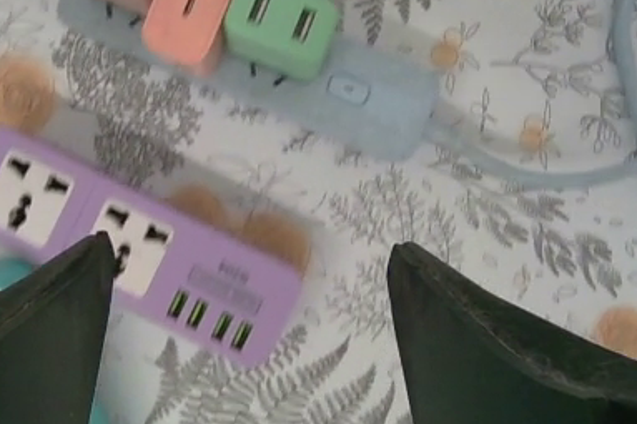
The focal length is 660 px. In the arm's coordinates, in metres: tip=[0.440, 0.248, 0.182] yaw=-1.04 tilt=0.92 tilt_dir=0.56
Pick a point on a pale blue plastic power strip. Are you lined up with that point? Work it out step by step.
Pale blue plastic power strip: at (363, 88)
Going straight down, the gripper lands at: (268, 225)
Error right in the picture: about 0.042 m
Error up in the picture: about 0.061 m
Picture right, in the arm's axes = (cos(yaw), sin(yaw)) = (cos(-1.04), sin(-1.04)) = (0.506, -0.862)
Picture up, in the arm's axes = (-sin(yaw), cos(yaw)) = (0.862, 0.506)
Move = error right * picture right + error up * picture up = 0.042 * (0.506, -0.862) + 0.061 * (0.862, 0.506) = (0.074, -0.005) m
Goal = tip + move = (0.440, 0.248) + (0.074, -0.005) = (0.514, 0.243) m
Distance to move = sqrt(0.074^2 + (-0.005)^2) = 0.074 m
Lined up (within 0.02 m)? 0.074 >= 0.02, so no
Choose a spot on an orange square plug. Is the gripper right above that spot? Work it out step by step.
Orange square plug: at (192, 10)
Going straight down, the gripper lands at: (268, 225)
Error right in the picture: about -0.028 m
Error up in the picture: about 0.085 m
Picture right, in the arm's axes = (cos(yaw), sin(yaw)) = (cos(-1.04), sin(-1.04)) = (0.506, -0.862)
Picture up, in the arm's axes = (-sin(yaw), cos(yaw)) = (0.862, 0.506)
Move = error right * picture right + error up * picture up = -0.028 * (0.506, -0.862) + 0.085 * (0.862, 0.506) = (0.059, 0.067) m
Goal = tip + move = (0.440, 0.248) + (0.059, 0.067) = (0.499, 0.315) m
Distance to move = sqrt(0.059^2 + 0.067^2) = 0.089 m
Lined up (within 0.02 m)? 0.089 >= 0.02, so no
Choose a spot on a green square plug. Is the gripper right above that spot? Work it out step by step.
Green square plug: at (280, 25)
Going straight down, the gripper lands at: (268, 225)
Error right in the picture: about 0.005 m
Error up in the picture: about 0.078 m
Picture right, in the arm's axes = (cos(yaw), sin(yaw)) = (cos(-1.04), sin(-1.04)) = (0.506, -0.862)
Picture up, in the arm's axes = (-sin(yaw), cos(yaw)) = (0.862, 0.506)
Move = error right * picture right + error up * picture up = 0.005 * (0.506, -0.862) + 0.078 * (0.862, 0.506) = (0.070, 0.035) m
Goal = tip + move = (0.440, 0.248) + (0.070, 0.035) = (0.510, 0.283) m
Distance to move = sqrt(0.070^2 + 0.035^2) = 0.078 m
Lined up (within 0.02 m)? 0.078 >= 0.02, so no
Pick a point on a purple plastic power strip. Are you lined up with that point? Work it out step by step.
Purple plastic power strip: at (55, 197)
Going straight down, the gripper lands at: (268, 225)
Error right in the picture: about -0.095 m
Error up in the picture: about 0.013 m
Picture right, in the arm's axes = (cos(yaw), sin(yaw)) = (cos(-1.04), sin(-1.04)) = (0.506, -0.862)
Picture up, in the arm's axes = (-sin(yaw), cos(yaw)) = (0.862, 0.506)
Move = error right * picture right + error up * picture up = -0.095 * (0.506, -0.862) + 0.013 * (0.862, 0.506) = (-0.037, 0.088) m
Goal = tip + move = (0.440, 0.248) + (-0.037, 0.088) = (0.403, 0.336) m
Distance to move = sqrt((-0.037)^2 + 0.088^2) = 0.095 m
Lined up (within 0.02 m)? 0.095 >= 0.02, so no
